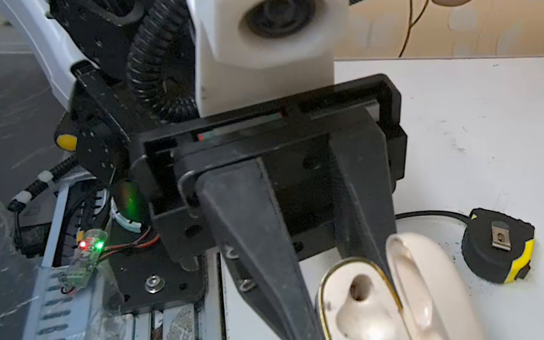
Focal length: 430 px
the surface at <483, 128> range from camera	55 centimetres
the surface at <180, 117>/the surface at <156, 271> farther from lens	The surface at <156, 271>
the surface at <496, 87> depth value	62 centimetres
the surface at <183, 171> compared to the surface at <101, 126>, nearer	The surface at <183, 171>
lens-to-surface at <534, 307> distance	37 centimetres
the surface at <483, 128> distance from the surface at <180, 117>	49 centimetres
